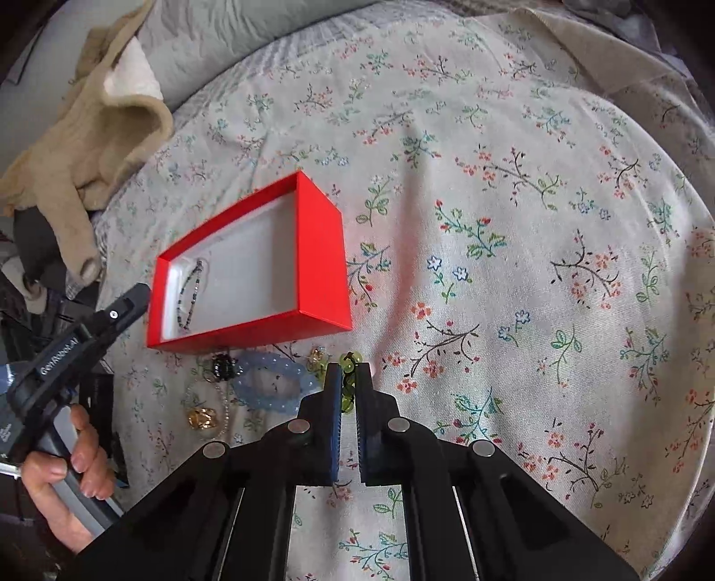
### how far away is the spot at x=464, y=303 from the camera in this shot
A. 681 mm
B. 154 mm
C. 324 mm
B

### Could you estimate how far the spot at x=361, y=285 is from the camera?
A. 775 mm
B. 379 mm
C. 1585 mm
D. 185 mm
D

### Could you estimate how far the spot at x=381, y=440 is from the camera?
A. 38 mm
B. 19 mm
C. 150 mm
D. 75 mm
D

